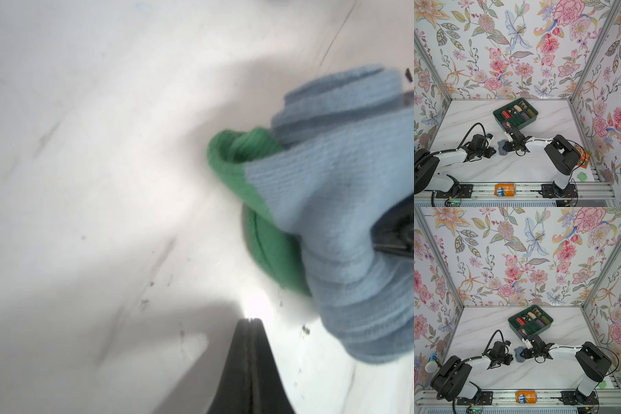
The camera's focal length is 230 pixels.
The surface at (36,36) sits 8.6 cm from the camera.
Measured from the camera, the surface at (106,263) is 8.7 cm away.
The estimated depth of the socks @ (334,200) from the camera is 6.6 cm.
